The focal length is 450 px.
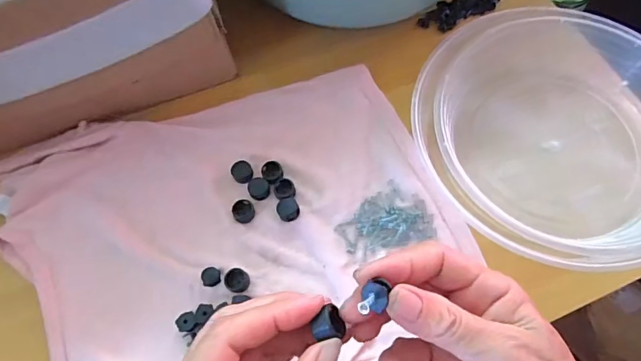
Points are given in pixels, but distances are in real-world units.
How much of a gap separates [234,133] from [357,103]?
110mm

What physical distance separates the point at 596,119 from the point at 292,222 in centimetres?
27.6

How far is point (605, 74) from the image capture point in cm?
39.1

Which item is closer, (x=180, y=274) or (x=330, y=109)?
(x=180, y=274)

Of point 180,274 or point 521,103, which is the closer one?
point 180,274

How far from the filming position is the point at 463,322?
0.670 ft

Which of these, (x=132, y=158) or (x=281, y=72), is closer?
(x=132, y=158)

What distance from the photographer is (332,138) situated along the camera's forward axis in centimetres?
38.5

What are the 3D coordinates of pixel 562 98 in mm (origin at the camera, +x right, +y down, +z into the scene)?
(213, -72, 394)

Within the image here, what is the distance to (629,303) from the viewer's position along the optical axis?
662 millimetres

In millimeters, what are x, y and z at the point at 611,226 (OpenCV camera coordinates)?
(225, 36, 344)

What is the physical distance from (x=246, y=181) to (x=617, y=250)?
278 millimetres

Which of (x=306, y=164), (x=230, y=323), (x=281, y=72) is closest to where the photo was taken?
(x=230, y=323)

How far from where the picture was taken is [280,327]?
7.82 inches

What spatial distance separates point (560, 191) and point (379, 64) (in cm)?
19.6

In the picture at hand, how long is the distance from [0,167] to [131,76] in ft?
0.478

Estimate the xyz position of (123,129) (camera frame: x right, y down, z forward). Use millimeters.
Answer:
(-169, -44, 392)

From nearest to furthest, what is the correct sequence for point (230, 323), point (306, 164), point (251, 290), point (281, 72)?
point (230, 323) → point (251, 290) → point (306, 164) → point (281, 72)

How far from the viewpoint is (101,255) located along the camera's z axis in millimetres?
357

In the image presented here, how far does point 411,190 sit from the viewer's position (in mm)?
363

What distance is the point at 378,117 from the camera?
0.393m

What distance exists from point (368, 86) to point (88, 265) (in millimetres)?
272

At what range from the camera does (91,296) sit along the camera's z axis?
343 mm
